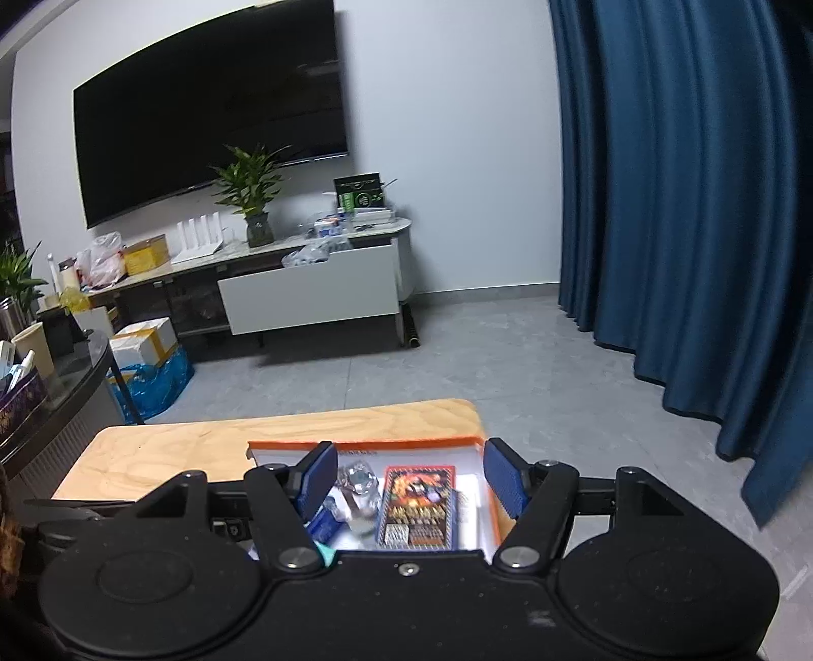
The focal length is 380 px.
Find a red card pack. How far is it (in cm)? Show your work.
Position in the image: (417, 500)
Endpoints: (381, 507), (456, 507)
Apparent span = 456 - 381 = 75 px
Real span ≈ 5.5 cm
Distance = focal length * real span / apparent span = 380 * 5.5 / 75 = 27.9 cm
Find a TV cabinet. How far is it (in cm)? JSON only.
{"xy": [304, 290], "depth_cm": 118.3}
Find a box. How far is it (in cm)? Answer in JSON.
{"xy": [366, 444], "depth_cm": 33.5}
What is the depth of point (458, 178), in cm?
145.0
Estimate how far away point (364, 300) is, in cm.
121.6
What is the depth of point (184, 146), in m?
1.23
